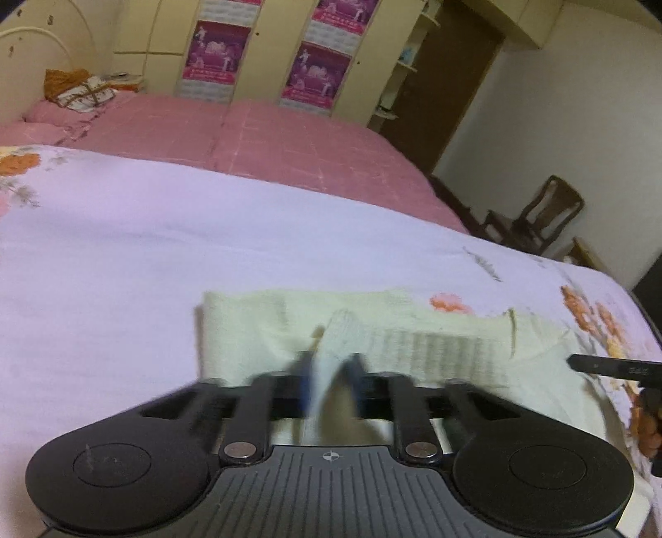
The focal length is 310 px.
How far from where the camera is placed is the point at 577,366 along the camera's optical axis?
222 mm

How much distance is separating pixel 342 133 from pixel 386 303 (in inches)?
59.19

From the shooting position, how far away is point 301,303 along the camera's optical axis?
0.16m

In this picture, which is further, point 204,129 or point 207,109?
point 207,109

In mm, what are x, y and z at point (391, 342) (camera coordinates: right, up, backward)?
(30, -29, -161)

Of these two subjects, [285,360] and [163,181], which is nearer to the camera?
[285,360]

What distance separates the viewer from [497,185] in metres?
2.57

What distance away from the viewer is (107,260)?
140mm

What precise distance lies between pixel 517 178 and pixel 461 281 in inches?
109.48

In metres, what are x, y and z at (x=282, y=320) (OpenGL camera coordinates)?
(-0.025, -0.016, -0.150)

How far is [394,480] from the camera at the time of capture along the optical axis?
0.05 metres

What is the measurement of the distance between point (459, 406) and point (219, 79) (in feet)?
7.54

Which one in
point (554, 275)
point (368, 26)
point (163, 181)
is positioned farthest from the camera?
point (368, 26)

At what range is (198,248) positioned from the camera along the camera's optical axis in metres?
0.18

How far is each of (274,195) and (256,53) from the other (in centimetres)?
206.3

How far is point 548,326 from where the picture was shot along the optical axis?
254mm

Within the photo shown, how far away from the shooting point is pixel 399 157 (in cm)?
152.2

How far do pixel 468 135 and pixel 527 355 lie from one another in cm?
343.5

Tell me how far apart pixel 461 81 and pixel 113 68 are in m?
3.12

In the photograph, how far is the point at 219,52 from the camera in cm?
151.6

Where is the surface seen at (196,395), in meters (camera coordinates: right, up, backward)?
(-0.041, -0.032, -0.081)

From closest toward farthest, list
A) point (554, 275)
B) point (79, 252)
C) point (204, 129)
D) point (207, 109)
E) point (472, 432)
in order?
1. point (472, 432)
2. point (79, 252)
3. point (554, 275)
4. point (204, 129)
5. point (207, 109)

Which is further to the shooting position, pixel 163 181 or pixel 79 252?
pixel 163 181
